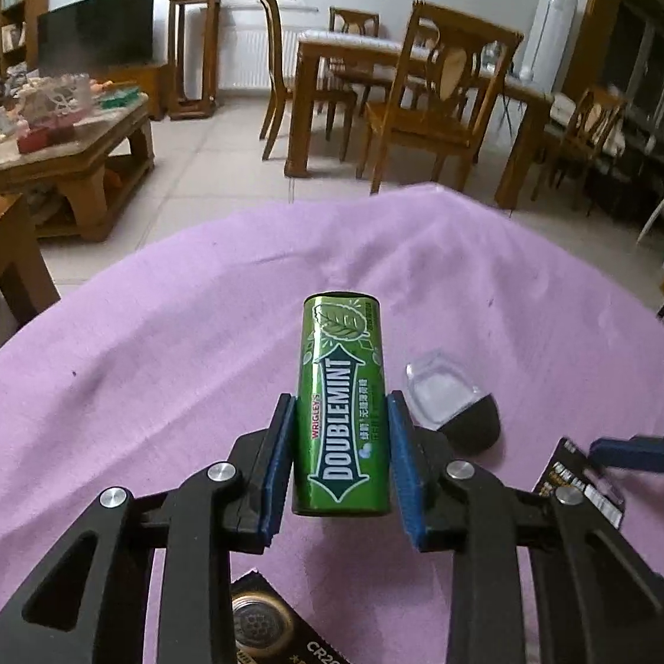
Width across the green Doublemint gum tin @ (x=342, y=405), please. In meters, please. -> It measures about 0.029 meters.
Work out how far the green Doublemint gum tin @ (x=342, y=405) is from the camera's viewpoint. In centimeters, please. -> The green Doublemint gum tin @ (x=342, y=405) sits about 11.2 centimeters away.
